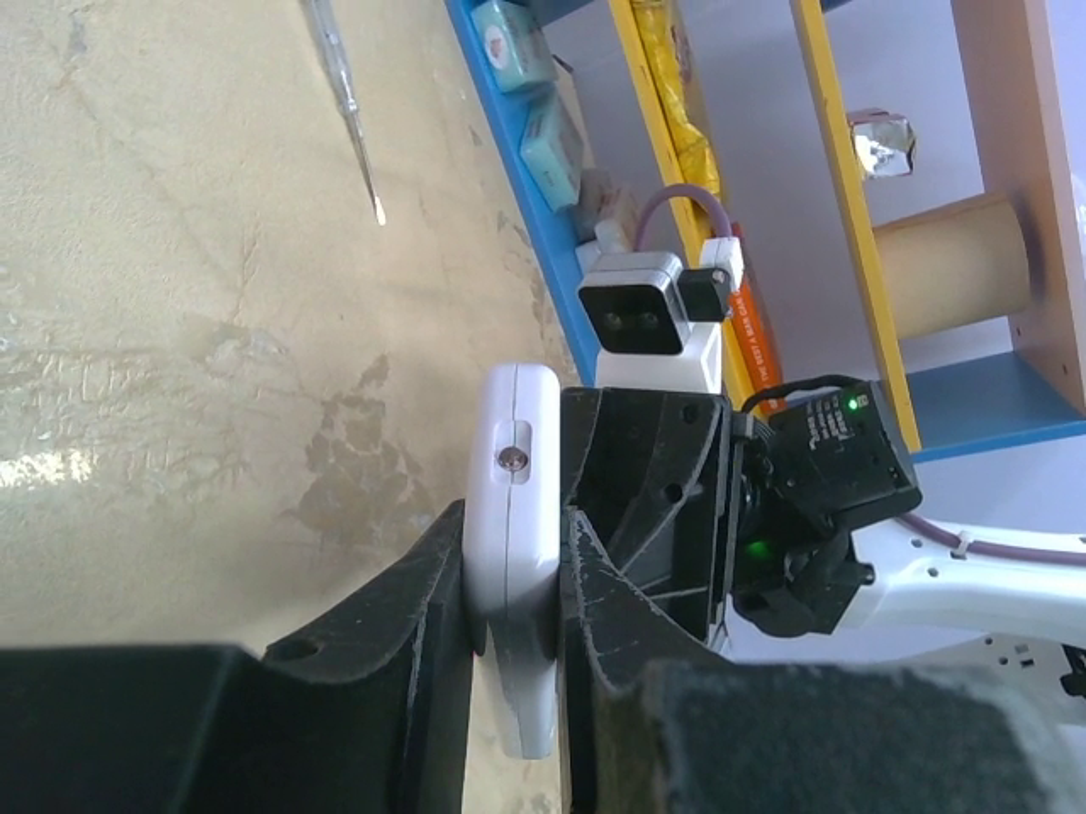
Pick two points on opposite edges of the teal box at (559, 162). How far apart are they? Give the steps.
Real size ≈ 9.2 cm
Edges: (531, 110), (578, 196)
Size in the image = √((578 − 531)² + (196 − 110)²) = 98 px
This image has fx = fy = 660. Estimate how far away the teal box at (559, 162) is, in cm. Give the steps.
Depth = focal length × real size ÷ size in the image = 660 × 9.2 ÷ 98 = 62.0 cm
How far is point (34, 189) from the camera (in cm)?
22.4
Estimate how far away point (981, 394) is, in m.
0.630
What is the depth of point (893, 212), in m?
0.771
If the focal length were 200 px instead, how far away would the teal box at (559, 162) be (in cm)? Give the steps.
Depth = focal length × real size ÷ size in the image = 200 × 9.2 ÷ 98 = 18.8 cm
